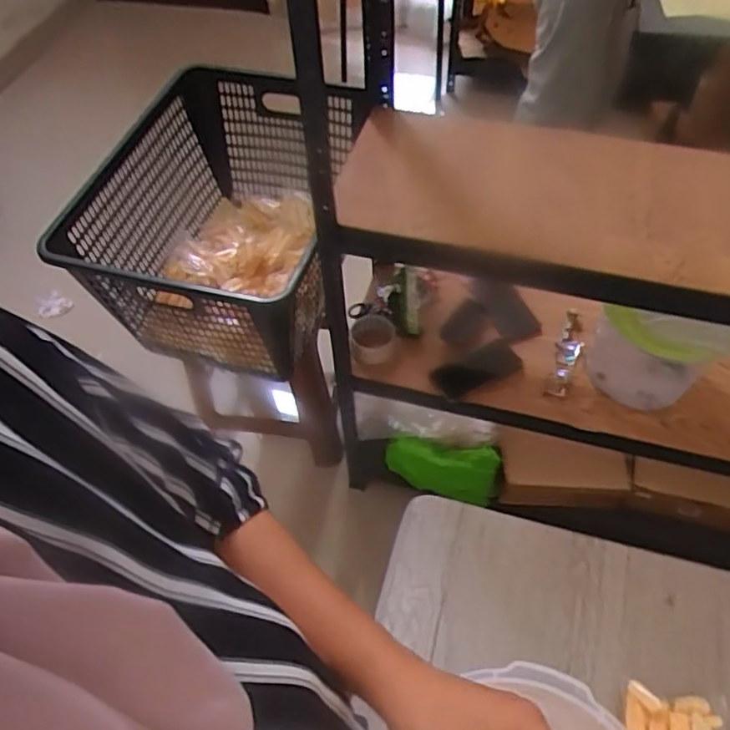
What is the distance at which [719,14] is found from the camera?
1212 mm

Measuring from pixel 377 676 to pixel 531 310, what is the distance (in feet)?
3.581

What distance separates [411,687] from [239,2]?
8.907ft

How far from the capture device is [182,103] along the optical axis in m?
1.257

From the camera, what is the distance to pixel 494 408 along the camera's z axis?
3.791 ft

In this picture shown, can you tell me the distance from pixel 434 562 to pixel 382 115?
2.249 feet

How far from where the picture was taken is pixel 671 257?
84.8 centimetres

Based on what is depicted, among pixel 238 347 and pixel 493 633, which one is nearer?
pixel 493 633

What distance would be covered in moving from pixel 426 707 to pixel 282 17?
266.9 cm

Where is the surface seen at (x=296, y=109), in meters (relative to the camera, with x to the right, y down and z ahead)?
(-0.133, -0.499, 1.260)

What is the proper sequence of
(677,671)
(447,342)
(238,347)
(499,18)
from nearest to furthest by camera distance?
1. (677,671)
2. (238,347)
3. (447,342)
4. (499,18)

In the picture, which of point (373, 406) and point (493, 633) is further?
point (373, 406)

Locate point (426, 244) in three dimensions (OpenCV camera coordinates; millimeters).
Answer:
(85, -166, 889)

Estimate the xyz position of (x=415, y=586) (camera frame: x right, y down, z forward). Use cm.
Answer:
(5.5, 24.0, 69.7)

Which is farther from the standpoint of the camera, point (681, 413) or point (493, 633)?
point (681, 413)

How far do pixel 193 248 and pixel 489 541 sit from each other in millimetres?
832

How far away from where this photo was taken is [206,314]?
1014mm

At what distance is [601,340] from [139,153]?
91.5 centimetres

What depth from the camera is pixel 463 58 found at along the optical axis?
8.103 ft

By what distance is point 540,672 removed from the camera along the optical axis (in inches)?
18.91

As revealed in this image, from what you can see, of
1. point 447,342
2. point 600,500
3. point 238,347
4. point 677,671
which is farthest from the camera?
point 600,500

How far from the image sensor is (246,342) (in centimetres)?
108.3

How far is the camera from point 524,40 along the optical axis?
2.363 meters
